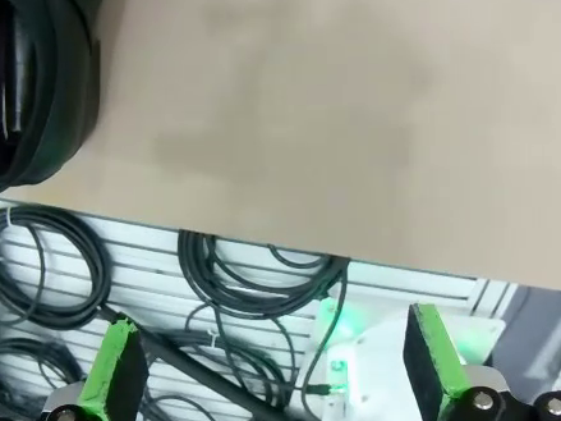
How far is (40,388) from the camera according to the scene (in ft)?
2.04

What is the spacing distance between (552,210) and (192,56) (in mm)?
276

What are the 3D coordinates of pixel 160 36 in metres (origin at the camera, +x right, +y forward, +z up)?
(-0.072, 0.261, 0.105)

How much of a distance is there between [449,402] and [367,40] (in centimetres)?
21.9

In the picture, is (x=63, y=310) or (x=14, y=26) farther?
(x=63, y=310)

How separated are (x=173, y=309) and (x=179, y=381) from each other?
0.13 metres

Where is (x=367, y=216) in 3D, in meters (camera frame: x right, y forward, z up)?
(0.060, 0.315, -0.004)

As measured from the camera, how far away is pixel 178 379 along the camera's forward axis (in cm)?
60.2

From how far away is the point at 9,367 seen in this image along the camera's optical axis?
1.978ft

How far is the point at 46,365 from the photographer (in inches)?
22.37

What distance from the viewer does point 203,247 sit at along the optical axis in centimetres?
49.3

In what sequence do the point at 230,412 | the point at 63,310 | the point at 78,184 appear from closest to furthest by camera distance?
the point at 78,184
the point at 63,310
the point at 230,412

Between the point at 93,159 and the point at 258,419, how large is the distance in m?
0.48

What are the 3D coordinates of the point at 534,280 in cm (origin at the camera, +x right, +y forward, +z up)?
(20.7, 33.7, -5.6)

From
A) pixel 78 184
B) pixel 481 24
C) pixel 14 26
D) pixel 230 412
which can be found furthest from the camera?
pixel 230 412

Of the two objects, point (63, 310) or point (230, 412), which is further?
point (230, 412)

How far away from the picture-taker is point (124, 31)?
259 millimetres

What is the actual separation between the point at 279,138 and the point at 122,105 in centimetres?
10.4

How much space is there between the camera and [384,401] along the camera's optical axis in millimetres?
451

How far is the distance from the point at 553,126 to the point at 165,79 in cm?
26.0

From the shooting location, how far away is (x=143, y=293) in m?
0.54

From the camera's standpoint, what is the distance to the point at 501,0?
242 millimetres

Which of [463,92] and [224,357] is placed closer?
[463,92]
